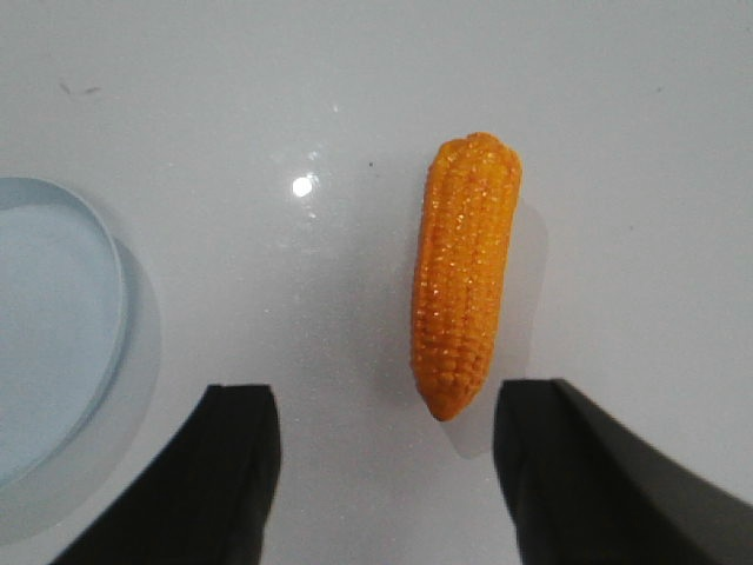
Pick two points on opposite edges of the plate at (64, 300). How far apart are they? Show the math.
Actual span ~ 14.5 cm
Edge pixels: (63, 188), (63, 445)
Span in pixels = 445 - 188 = 257 px
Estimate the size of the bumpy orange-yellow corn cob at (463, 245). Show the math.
Actual span ~ 13.7 cm
Edge pixels: (436, 416), (481, 133)
Span in pixels = sqrt((481 - 436)**2 + (416 - 133)**2) = 287 px
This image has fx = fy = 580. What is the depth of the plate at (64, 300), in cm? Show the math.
Depth = focal length * actual span / span in pixels = 580 * 14.5 / 257 = 32.7 cm
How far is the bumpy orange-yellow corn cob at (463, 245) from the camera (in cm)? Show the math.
Depth = focal length * actual span / span in pixels = 580 * 13.7 / 287 = 27.7 cm
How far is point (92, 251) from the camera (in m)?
0.341
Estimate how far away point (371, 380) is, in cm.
29.2
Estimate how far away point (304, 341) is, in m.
0.304
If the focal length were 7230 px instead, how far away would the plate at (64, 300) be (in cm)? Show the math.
Depth = focal length * actual span / span in pixels = 7230 * 14.5 / 257 = 407.9 cm
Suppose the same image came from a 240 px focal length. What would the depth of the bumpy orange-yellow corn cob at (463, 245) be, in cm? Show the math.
Depth = focal length * actual span / span in pixels = 240 * 13.7 / 287 = 11.5 cm
